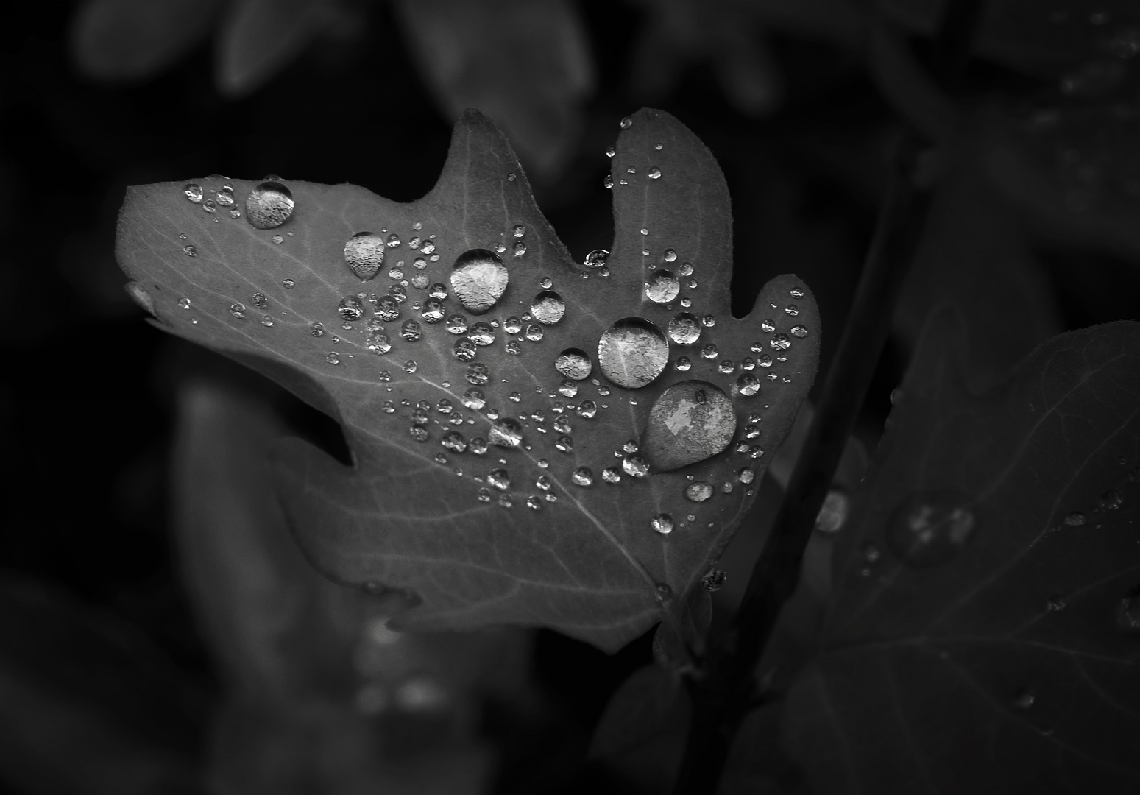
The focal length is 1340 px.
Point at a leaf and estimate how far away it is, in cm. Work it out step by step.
Position in the image: (442, 487)
Edges: (124, 265), (762, 464)
Apparent size = √((762 − 124)² + (464 − 265)²) = 668 px
True size ≈ 4.3 cm
Distance = focal length × true size / apparent size = 1340 × 4.3 / 668 = 8.6 cm
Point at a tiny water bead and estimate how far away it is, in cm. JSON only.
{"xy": [689, 425], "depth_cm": 8.5}
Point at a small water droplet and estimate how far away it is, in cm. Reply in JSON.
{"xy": [929, 528], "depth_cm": 9.0}
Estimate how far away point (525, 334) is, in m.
0.09
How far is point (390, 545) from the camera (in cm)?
8.7
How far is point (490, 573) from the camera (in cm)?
8.6
